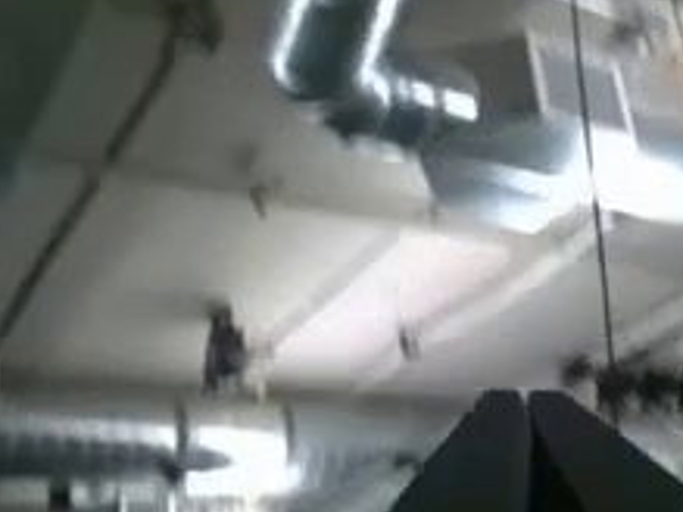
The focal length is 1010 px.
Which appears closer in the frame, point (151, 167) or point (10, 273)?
point (151, 167)

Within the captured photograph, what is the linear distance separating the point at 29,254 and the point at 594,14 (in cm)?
202.3

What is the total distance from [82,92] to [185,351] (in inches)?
63.95

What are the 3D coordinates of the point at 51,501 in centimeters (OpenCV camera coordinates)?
(-129.5, 110.7, 472.7)

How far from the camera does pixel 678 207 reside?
9.570 feet

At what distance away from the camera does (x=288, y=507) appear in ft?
16.224

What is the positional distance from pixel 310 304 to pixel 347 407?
2.990 ft

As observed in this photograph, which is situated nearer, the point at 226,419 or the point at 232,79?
the point at 232,79

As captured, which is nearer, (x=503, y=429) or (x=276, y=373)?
(x=503, y=429)

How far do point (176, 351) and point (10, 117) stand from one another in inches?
75.68

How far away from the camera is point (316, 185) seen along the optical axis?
3179 mm

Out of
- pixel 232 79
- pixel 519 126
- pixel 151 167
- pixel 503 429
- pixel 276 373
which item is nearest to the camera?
pixel 503 429

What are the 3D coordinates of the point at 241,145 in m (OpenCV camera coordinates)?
(-0.281, -0.319, 2.988)

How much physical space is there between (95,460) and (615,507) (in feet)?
14.950

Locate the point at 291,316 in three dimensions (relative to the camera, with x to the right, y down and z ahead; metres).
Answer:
(-0.181, 0.234, 3.931)

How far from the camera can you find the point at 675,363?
14.076 feet

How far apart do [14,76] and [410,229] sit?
4.991 ft

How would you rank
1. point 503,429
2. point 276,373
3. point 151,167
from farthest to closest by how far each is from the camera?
point 276,373, point 151,167, point 503,429

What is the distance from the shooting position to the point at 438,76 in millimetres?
2400

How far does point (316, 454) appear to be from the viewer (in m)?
4.484

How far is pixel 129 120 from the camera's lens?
2.861 meters

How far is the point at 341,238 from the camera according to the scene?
11.362ft

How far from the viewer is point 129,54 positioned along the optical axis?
263.8 cm
